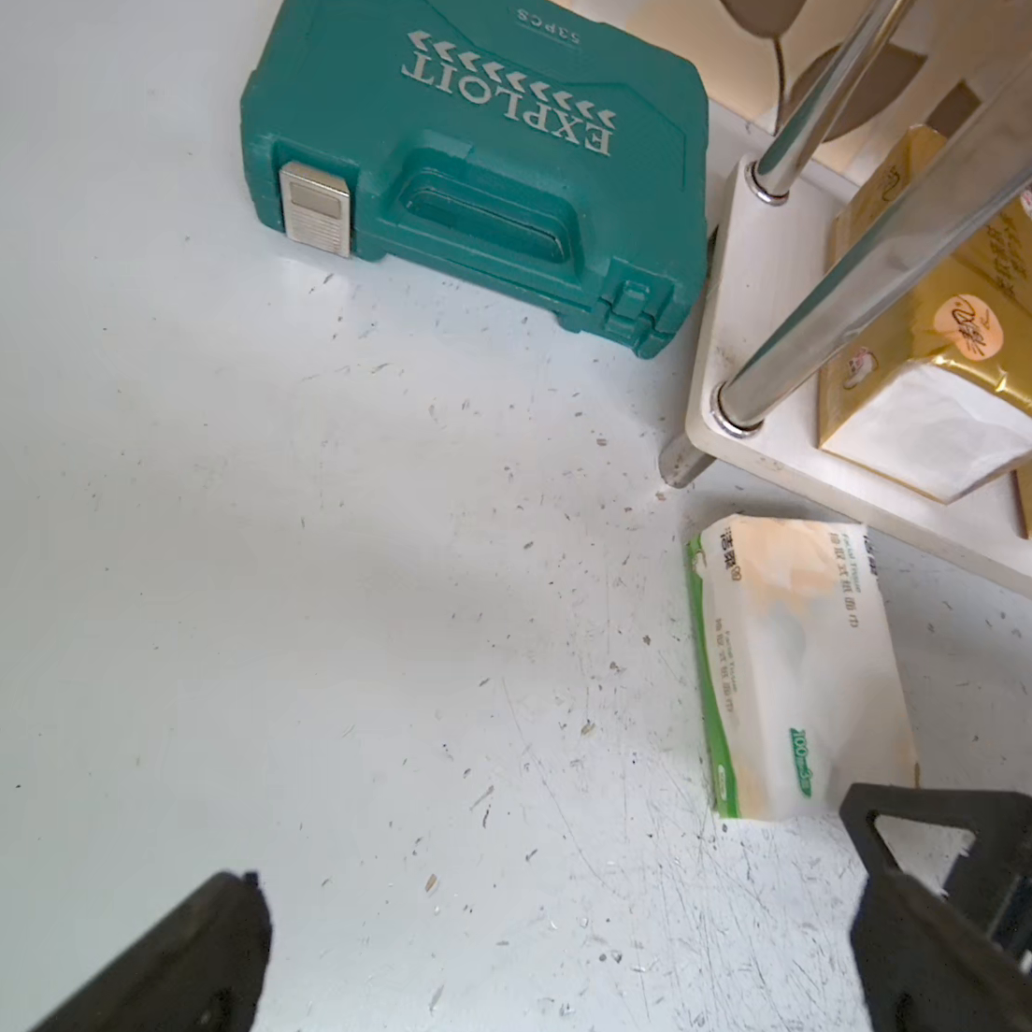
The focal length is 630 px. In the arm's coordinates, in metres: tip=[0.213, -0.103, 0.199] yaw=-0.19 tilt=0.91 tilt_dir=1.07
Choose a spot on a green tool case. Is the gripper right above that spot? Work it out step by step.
Green tool case: at (469, 134)
Spot straight below the gripper: (397, 849)
Error right in the picture ≈ 0.000 m
Error up in the picture ≈ 0.319 m
Picture right, in the arm's axes = (cos(yaw), sin(yaw)) = (cos(-0.19), sin(-0.19)) = (0.982, -0.189)
Picture up, in the arm's axes = (-sin(yaw), cos(yaw)) = (0.189, 0.982)
Move = error right × picture right + error up × picture up = 0.000 × (0.982, -0.189) + 0.319 × (0.189, 0.982) = (0.060, 0.313) m
Target = tip + move = (0.213, -0.103) + (0.060, 0.313) = (0.273, 0.210) m
Length of the move = √(0.060² + 0.313²) = 0.319 m
Lined up (within 0.02 m)? 0.319 ≥ 0.02, so no
